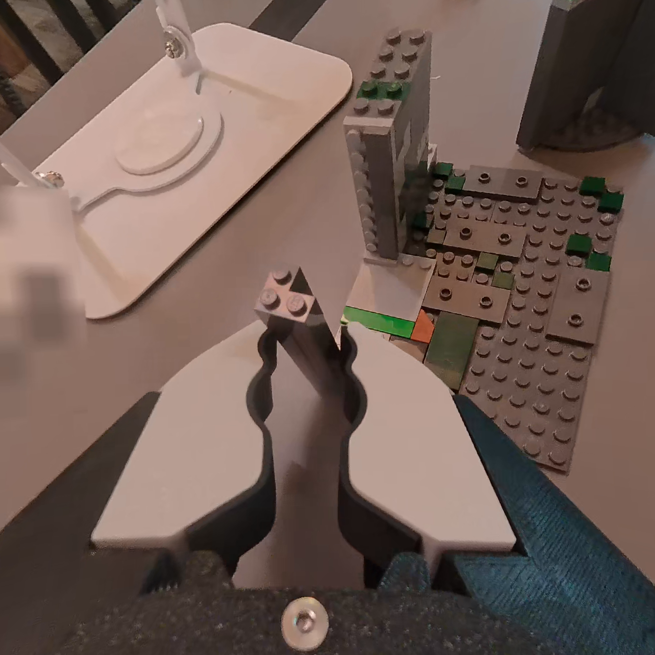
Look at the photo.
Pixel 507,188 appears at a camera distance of 0.190 metres.
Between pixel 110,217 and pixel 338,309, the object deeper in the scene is pixel 110,217.
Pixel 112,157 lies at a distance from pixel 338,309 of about 0.202 metres.
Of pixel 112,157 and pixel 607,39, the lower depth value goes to pixel 607,39.
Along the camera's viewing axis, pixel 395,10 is 0.281 metres out.
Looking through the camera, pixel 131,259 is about 0.225 metres away.
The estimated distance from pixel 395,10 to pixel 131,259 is 0.240 metres.
